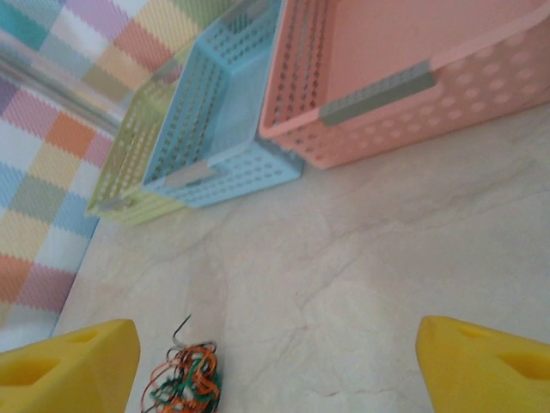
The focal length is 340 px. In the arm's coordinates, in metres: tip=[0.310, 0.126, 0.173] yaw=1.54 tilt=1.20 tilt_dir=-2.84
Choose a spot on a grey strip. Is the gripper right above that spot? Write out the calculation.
Grey strip: at (415, 79)
Where the gripper would land: (457, 393)
Error right in the image ≈ 0.050 m (measured parallel to the ground, though from here the point appears left of the landing spot)
Error up in the image ≈ 0.157 m
Image right, in the arm's axes = (cos(yaw), sin(yaw)) = (cos(1.54), sin(1.54)) = (0.031, 1.000)
Image up, in the arm's axes = (-sin(yaw), cos(yaw)) = (-1.000, 0.031)
Move = error right × image right + error up × image up = 0.050 × (0.031, 1.000) + 0.157 × (-1.000, 0.031) = (-0.155, 0.055) m
New position = tip + move = (0.310, 0.126) + (-0.155, 0.055) = (0.155, 0.181) m
Distance to move = √((-0.155)² + 0.055²) = 0.164 m
Lined up (within 0.02 m)? 0.164 ≥ 0.02, so no
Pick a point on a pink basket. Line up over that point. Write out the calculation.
Pink basket: at (468, 60)
Where the gripper would land: (457, 393)
Error right in the image ≈ 0.078 m
Error up in the image ≈ 0.153 m
Image right, in the arm's axes = (cos(yaw), sin(yaw)) = (cos(1.54), sin(1.54)) = (0.031, 1.000)
Image up, in the arm's axes = (-sin(yaw), cos(yaw)) = (-1.000, 0.031)
Move = error right × image right + error up × image up = 0.078 × (0.031, 1.000) + 0.153 × (-1.000, 0.031) = (-0.151, 0.083) m
New position = tip + move = (0.310, 0.126) + (-0.151, 0.083) = (0.159, 0.209) m
Distance to move = √((-0.151)² + 0.083²) = 0.172 m
Lined up already (within 0.02 m)? 0.172 ≥ 0.02, so no
